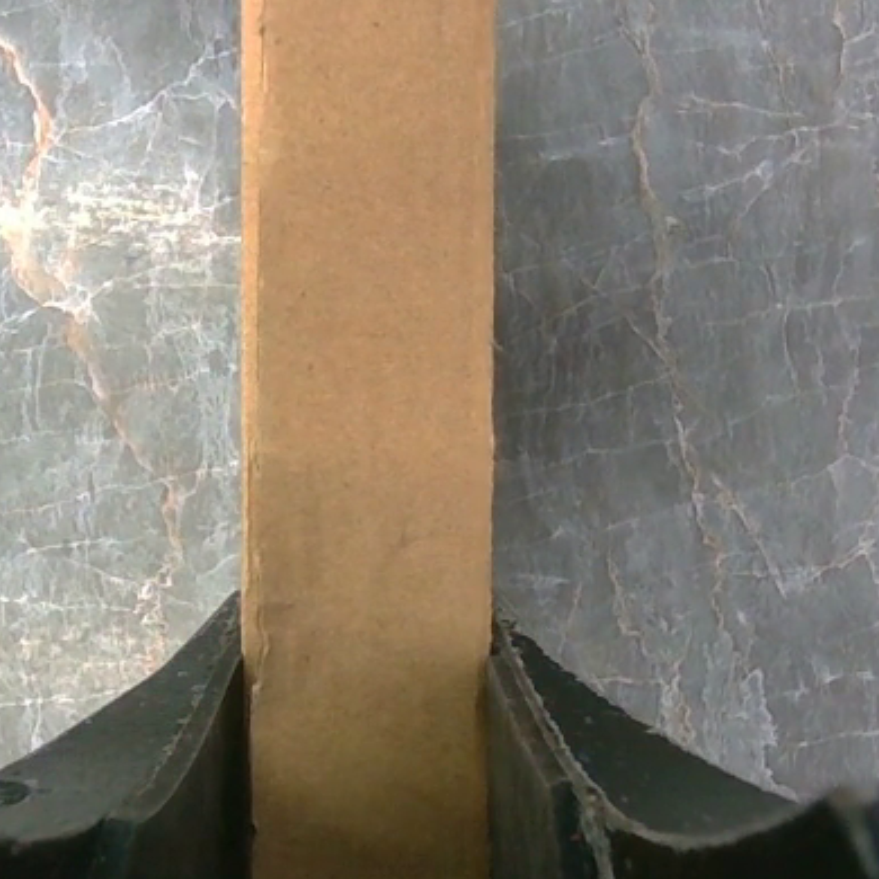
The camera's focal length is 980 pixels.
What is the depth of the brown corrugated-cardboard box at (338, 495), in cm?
11.2
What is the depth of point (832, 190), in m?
0.252
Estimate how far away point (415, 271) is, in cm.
11.0
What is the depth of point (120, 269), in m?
0.247
